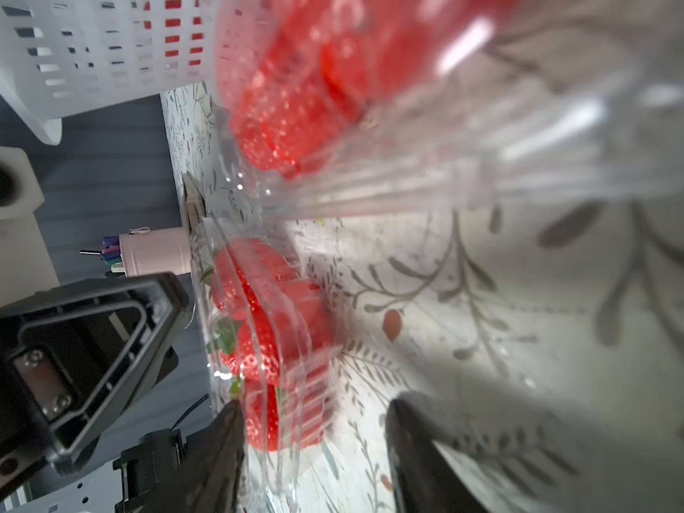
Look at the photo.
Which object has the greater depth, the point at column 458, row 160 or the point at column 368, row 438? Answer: point at column 368, row 438
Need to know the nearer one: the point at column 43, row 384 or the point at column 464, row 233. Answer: point at column 464, row 233
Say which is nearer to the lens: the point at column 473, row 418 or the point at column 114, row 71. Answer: point at column 473, row 418
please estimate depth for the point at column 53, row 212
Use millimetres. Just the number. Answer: 526
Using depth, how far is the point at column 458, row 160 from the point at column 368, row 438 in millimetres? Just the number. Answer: 100
